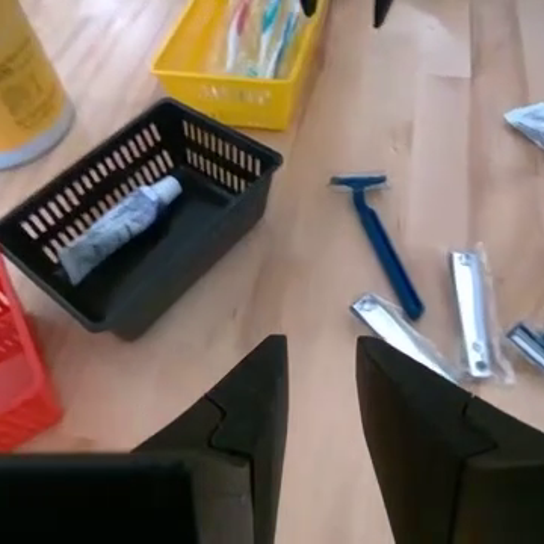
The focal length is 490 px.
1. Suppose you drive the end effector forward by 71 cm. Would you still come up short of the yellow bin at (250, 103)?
no
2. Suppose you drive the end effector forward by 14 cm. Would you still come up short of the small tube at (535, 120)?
yes
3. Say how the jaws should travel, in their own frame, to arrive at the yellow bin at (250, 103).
left by 1.3 in, up by 2.1 in, forward by 11.9 in
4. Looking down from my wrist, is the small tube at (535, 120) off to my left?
no
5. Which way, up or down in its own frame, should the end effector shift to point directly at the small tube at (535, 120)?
up
